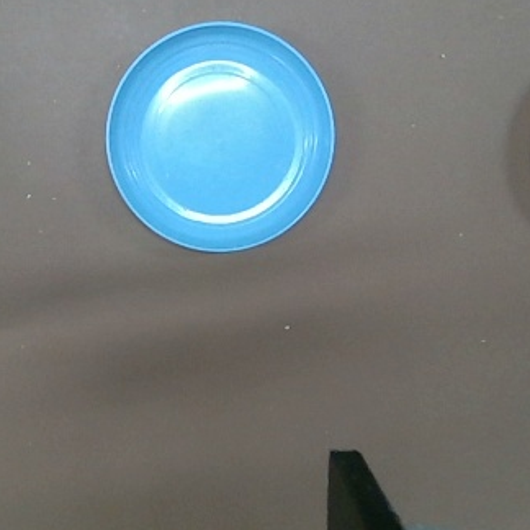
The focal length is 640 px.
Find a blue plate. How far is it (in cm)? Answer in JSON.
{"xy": [220, 128], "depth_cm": 56.6}
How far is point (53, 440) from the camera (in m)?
0.616
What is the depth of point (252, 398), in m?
0.613
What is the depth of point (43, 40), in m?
0.558
